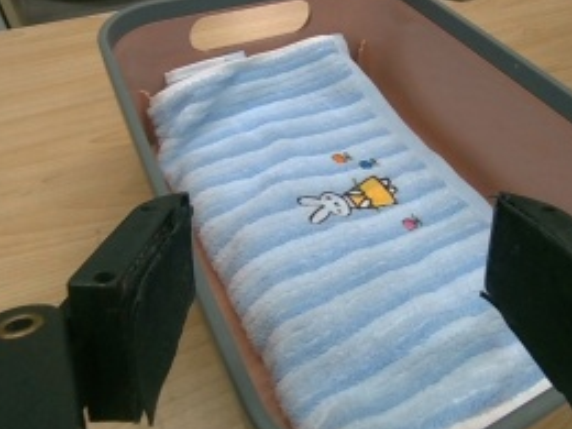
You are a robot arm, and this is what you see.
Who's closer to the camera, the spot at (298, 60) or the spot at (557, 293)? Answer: the spot at (557, 293)
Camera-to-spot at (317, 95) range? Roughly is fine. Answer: 32cm
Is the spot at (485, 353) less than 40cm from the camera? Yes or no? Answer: yes
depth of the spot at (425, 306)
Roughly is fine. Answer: 21cm
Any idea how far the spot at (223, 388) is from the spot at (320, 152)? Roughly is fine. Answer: 14cm
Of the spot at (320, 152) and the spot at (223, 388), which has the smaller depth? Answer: the spot at (223, 388)
